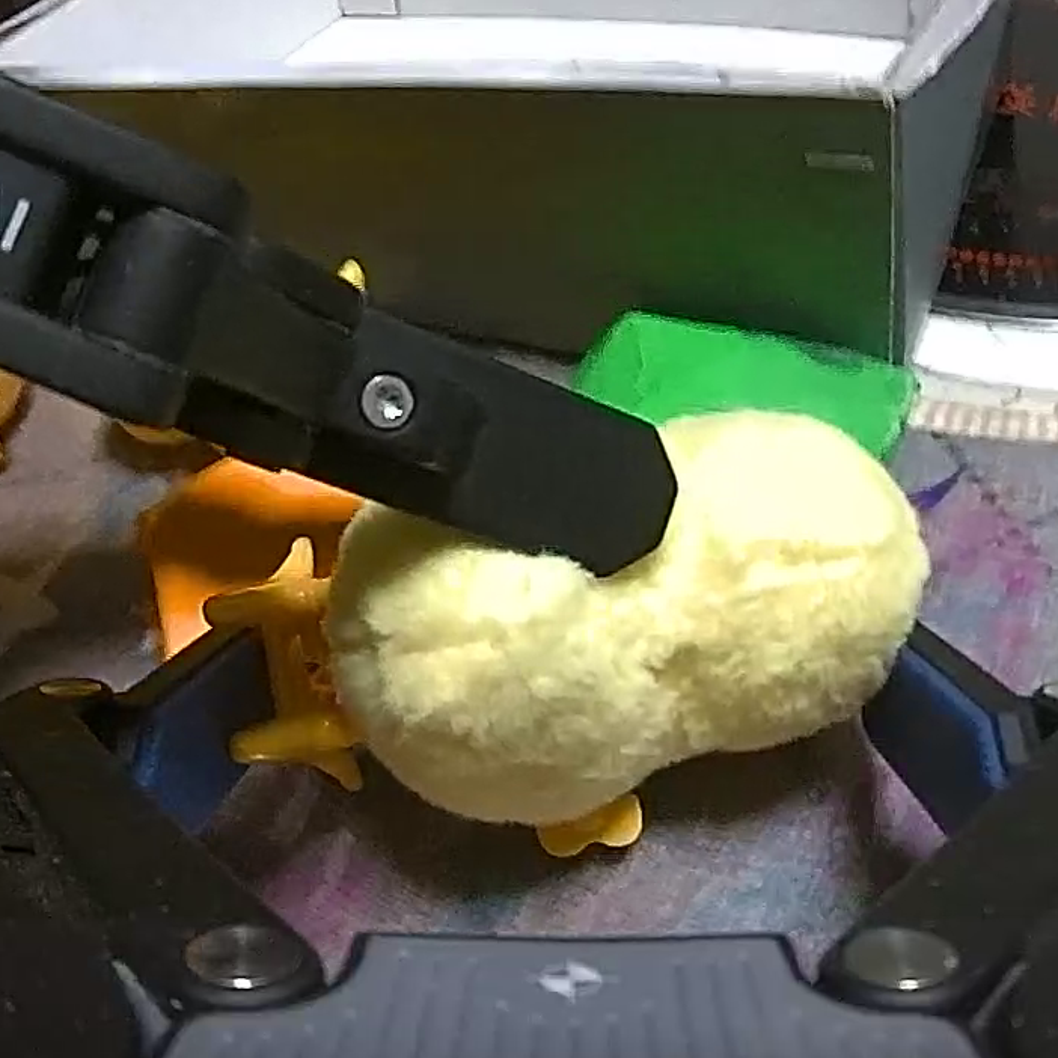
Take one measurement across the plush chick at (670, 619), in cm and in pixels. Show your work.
True size ≈ 6.9 cm
Edges: (346, 717), (924, 544)
Size in pixels = sqrt((924 - 346)^2 + (717 - 544)^2) = 603 px
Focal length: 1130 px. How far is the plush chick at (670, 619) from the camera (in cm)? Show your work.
Depth = focal length * true size / size in pixels = 1130 * 6.9 / 603 = 12.9 cm
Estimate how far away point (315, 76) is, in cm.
23.4
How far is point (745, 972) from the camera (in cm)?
5.5
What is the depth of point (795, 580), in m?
0.119
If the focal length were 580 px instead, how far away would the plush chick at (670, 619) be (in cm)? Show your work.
Depth = focal length * true size / size in pixels = 580 * 6.9 / 603 = 6.6 cm
